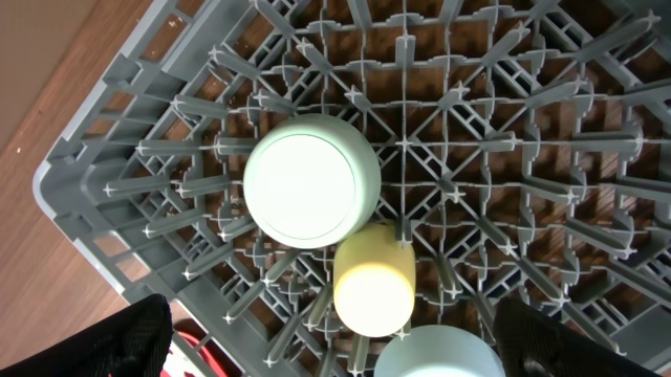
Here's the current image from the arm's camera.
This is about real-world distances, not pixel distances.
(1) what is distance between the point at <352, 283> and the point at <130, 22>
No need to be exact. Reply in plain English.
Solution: Straight line: 38 cm.
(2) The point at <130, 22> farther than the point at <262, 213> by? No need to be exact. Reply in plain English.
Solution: Depth difference is 11 cm.
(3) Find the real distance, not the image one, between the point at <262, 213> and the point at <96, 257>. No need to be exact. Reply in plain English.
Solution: Roughly 17 cm.
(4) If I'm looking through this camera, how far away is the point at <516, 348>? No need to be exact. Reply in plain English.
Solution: Maybe 8 cm.
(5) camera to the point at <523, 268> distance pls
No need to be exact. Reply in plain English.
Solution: Depth: 31 cm.
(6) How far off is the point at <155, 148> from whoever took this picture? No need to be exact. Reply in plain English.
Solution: Close to 31 cm.
